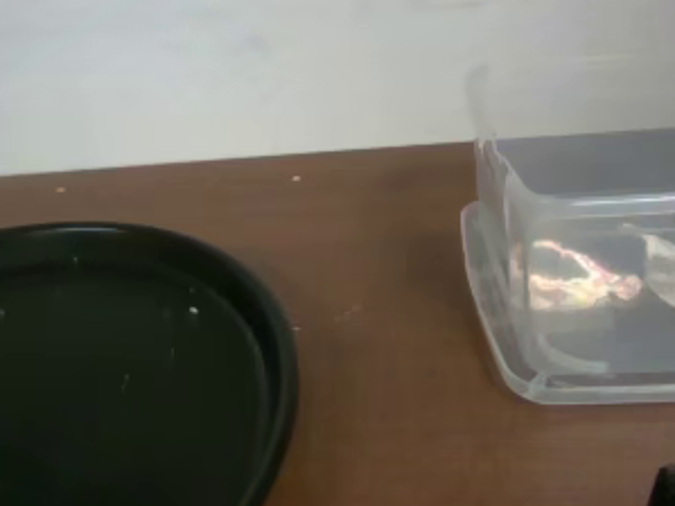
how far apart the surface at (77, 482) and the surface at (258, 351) ~109 mm
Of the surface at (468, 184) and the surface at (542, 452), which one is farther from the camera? the surface at (468, 184)
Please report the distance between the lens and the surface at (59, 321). ~428 mm
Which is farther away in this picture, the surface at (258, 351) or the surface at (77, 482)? the surface at (258, 351)
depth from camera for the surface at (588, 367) ~352 mm
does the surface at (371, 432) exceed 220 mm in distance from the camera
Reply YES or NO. YES
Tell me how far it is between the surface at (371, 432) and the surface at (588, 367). ~106 mm
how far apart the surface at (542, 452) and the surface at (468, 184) ~269 mm
